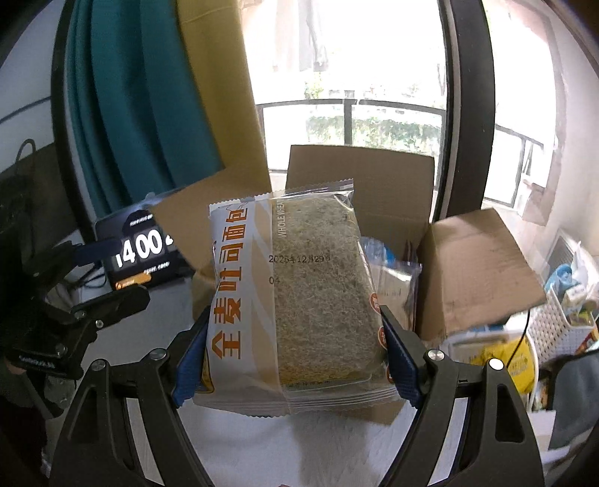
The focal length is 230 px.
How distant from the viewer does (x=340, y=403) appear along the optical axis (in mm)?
87

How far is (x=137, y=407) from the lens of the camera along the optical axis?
0.206 metres

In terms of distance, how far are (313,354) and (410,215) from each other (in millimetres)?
331

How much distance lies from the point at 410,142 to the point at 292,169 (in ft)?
4.868

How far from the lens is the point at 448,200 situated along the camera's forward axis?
1.037 feet

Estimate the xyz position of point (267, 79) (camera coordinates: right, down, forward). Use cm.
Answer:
(-22.3, -132.7, 150.3)

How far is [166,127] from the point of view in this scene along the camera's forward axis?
1.079 feet

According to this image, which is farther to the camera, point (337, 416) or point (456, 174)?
point (456, 174)

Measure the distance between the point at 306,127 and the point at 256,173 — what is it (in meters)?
1.514

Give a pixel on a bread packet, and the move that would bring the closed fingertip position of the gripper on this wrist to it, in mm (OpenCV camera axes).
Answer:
(295, 299), offset (-1, -14, -33)

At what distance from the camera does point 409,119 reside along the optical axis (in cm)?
134.5

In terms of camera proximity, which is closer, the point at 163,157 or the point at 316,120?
the point at 163,157

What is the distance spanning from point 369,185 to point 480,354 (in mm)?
305

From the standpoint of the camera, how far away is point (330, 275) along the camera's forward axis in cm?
10.4

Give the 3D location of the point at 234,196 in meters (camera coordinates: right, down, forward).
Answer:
(-0.101, -0.080, 0.365)

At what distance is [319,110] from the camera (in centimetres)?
154.5

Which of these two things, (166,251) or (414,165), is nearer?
(414,165)

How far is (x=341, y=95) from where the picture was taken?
1423 millimetres
